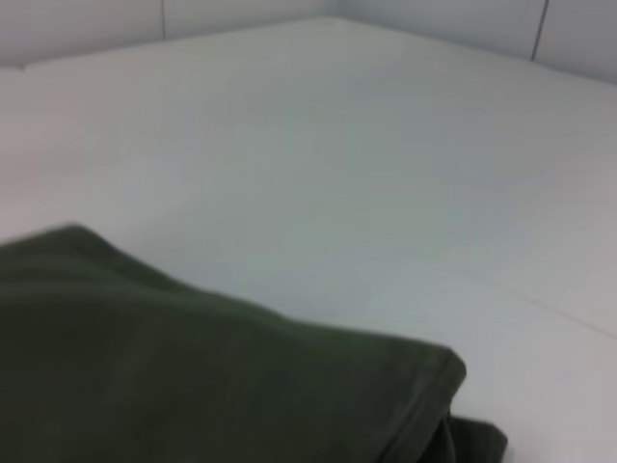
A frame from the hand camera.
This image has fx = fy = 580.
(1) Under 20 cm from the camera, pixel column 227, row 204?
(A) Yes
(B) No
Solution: B
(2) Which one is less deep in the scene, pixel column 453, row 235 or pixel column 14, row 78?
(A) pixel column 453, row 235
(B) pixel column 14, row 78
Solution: A
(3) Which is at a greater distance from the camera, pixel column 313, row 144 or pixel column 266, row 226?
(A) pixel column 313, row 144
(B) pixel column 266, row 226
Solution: A
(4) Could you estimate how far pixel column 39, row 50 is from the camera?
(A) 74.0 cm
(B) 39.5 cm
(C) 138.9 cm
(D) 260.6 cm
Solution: A
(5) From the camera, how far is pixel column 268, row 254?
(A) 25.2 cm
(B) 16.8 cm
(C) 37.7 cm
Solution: C
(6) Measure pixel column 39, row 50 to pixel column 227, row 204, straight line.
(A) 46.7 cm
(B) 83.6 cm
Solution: A
